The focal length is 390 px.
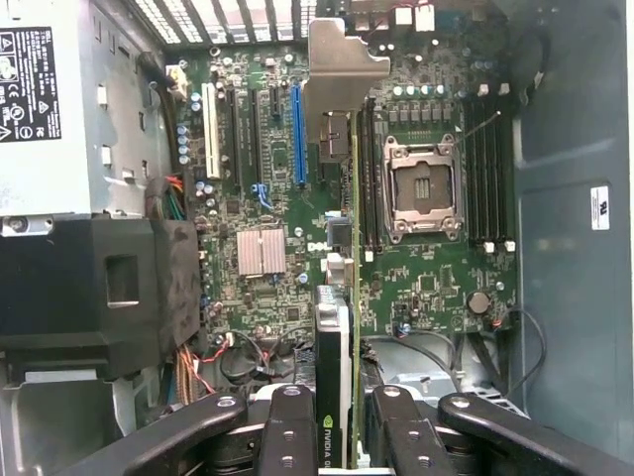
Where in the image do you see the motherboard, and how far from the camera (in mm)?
(436, 288), 382 mm

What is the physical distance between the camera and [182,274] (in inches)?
12.08

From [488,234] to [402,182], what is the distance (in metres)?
0.098

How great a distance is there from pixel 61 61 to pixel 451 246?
338mm

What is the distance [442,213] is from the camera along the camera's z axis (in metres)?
0.375

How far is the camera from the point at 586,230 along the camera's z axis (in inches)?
11.21

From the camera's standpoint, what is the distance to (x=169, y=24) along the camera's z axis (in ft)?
1.049

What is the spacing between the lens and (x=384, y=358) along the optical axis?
1.280ft

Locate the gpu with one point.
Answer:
(349,328)

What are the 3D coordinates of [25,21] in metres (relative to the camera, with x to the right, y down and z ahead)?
(-0.167, -0.127, 0.222)

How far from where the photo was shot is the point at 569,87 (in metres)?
0.296

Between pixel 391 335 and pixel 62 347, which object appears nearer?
pixel 62 347

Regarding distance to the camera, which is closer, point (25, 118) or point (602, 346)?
point (25, 118)

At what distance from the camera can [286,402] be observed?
0.331 feet

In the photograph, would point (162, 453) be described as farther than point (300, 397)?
No

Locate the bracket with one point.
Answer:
[342, 59]

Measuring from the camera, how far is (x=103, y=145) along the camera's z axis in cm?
24.8

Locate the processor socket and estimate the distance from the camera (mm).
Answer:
[425,189], 375 mm

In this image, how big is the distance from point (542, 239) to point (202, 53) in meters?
0.355

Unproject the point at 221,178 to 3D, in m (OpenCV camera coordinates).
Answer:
(-0.090, -0.060, 0.370)

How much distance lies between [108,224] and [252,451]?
18.4 cm
